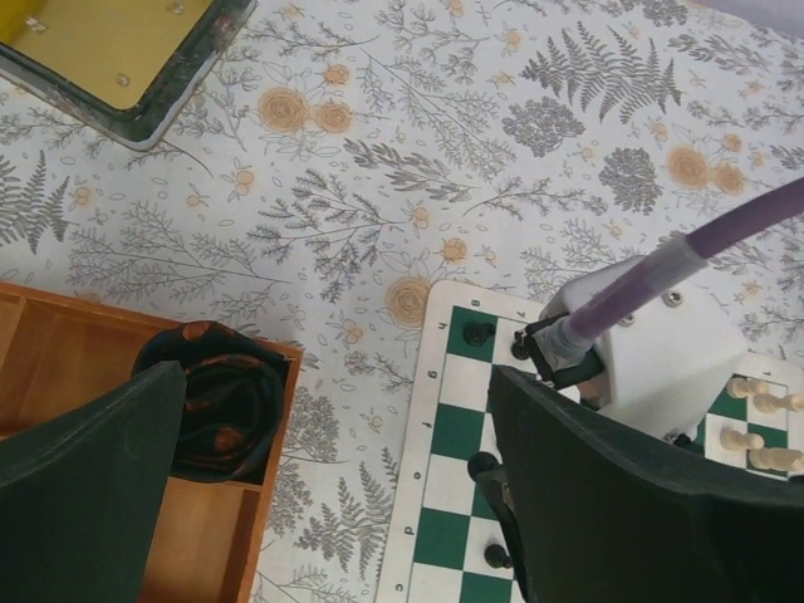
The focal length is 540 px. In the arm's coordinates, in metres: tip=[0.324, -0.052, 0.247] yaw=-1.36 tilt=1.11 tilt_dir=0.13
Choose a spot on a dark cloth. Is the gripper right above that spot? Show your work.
Dark cloth: pixel (235, 371)
Going straight down, the gripper lands at: (292, 408)
Gap right in the picture ≈ -0.035 m
Gap up in the picture ≈ 0.021 m
Picture right, in the arm's axes = (cos(yaw), sin(yaw)) = (cos(-1.36), sin(-1.36)) = (0.209, -0.978)
Picture up, in the arm's axes = (-sin(yaw), cos(yaw)) = (0.978, 0.209)
Move = gap right × picture right + gap up × picture up = -0.035 × (0.209, -0.978) + 0.021 × (0.978, 0.209) = (0.013, 0.039) m
Goal = tip + move = (0.324, -0.052) + (0.013, 0.039) = (0.337, -0.013) m
Length of the move = √(0.013² + 0.039²) = 0.041 m
Lined up (within 0.02 m)? 0.041 ≥ 0.02, so no
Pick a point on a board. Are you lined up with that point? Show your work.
Board: pixel (445, 526)
Going straight down, the gripper lands at: (292, 408)
Gap right in the picture ≈ 0.112 m
Gap up in the picture ≈ -0.078 m
Picture right, in the arm's axes = (cos(yaw), sin(yaw)) = (cos(-1.36), sin(-1.36)) = (0.209, -0.978)
Picture up, in the arm's axes = (-sin(yaw), cos(yaw)) = (0.978, 0.209)
Move = gap right × picture right + gap up × picture up = 0.112 × (0.209, -0.978) + (-0.078) × (0.978, 0.209) = (-0.053, -0.126) m
Goal = tip + move = (0.324, -0.052) + (-0.053, -0.126) = (0.271, -0.178) m
Length of the move = √((-0.053)² + (-0.126)²) = 0.137 m
Lined up (within 0.02 m)? 0.137 ≥ 0.02, so no
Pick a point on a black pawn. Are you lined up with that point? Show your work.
Black pawn: pixel (479, 332)
Going straight down, the gripper lands at: (292, 408)
Gap right in the picture ≈ 0.138 m
Gap up in the picture ≈ 0.059 m
Picture right, in the arm's axes = (cos(yaw), sin(yaw)) = (cos(-1.36), sin(-1.36)) = (0.209, -0.978)
Picture up, in the arm's axes = (-sin(yaw), cos(yaw)) = (0.978, 0.209)
Move = gap right × picture right + gap up × picture up = 0.138 × (0.209, -0.978) + 0.059 × (0.978, 0.209) = (0.087, -0.123) m
Goal = tip + move = (0.324, -0.052) + (0.087, -0.123) = (0.411, -0.175) m
Length of the move = √(0.087² + (-0.123)²) = 0.151 m
Lined up (within 0.02 m)? 0.151 ≥ 0.02, so no
